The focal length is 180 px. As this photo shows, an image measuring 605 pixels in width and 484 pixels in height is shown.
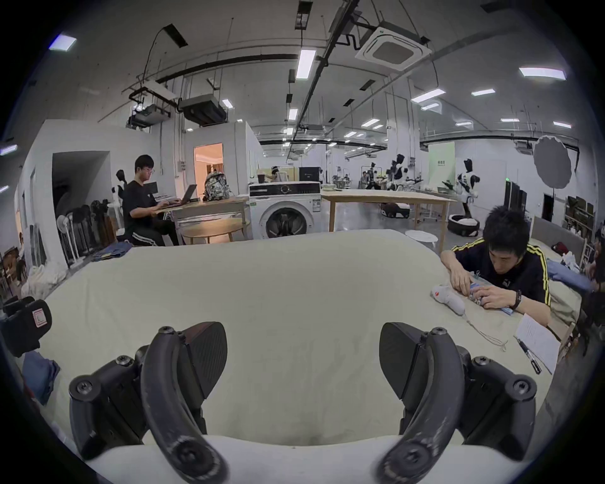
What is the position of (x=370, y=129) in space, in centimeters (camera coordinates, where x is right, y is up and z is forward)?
(320.3, 535.0, 701.5)

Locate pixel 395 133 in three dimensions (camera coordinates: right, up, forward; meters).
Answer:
(3.385, 3.947, 5.194)

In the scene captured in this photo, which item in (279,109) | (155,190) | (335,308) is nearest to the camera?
(335,308)

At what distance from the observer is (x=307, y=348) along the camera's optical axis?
0.327 meters

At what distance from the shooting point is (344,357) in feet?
0.984

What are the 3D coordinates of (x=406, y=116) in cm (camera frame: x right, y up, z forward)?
(384.9, 462.8, 481.6)

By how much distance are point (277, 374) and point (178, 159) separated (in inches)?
268.78

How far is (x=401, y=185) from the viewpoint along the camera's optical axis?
3.696 meters

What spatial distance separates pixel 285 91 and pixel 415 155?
6.030 metres

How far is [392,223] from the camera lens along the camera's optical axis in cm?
378.4

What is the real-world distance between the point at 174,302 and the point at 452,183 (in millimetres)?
4778

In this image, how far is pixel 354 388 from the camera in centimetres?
23.3

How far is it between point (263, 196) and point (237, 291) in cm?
101.1

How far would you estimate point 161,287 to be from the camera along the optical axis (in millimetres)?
498

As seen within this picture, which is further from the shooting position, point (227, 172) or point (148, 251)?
point (227, 172)

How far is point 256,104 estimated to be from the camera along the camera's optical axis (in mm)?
6328

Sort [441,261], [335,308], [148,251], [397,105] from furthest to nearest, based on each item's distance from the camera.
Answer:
[397,105] → [148,251] → [441,261] → [335,308]

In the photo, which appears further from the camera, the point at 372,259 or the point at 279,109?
the point at 279,109

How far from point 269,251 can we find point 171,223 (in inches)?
63.18

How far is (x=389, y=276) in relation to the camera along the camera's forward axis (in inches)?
22.54

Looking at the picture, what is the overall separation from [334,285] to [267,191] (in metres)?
1.061

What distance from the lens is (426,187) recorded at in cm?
399.0

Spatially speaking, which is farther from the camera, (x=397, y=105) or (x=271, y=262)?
(x=397, y=105)
